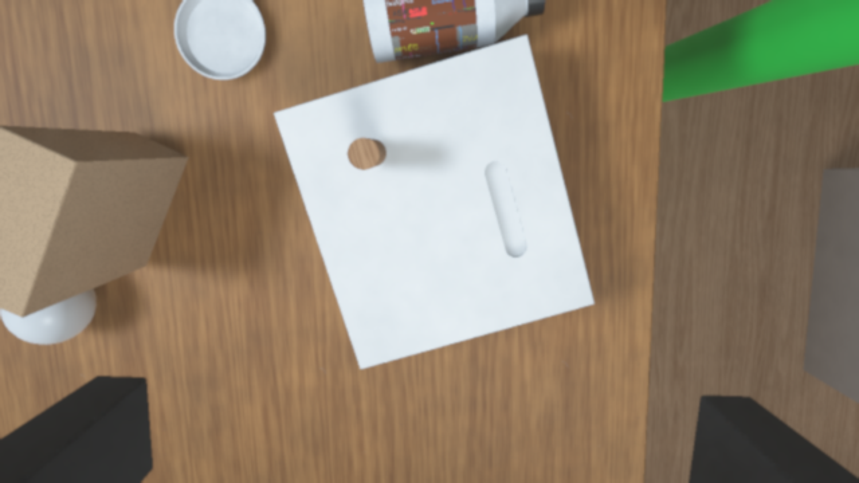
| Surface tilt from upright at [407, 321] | 90° |
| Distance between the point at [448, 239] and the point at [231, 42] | 25 centimetres |
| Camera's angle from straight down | 10° |
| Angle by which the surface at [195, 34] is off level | 0° |
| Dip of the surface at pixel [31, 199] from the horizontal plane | 0° |
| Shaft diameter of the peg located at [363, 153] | 2 centimetres |
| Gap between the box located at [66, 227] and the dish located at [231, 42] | 7 centimetres |
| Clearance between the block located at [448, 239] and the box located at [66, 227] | 10 centimetres |
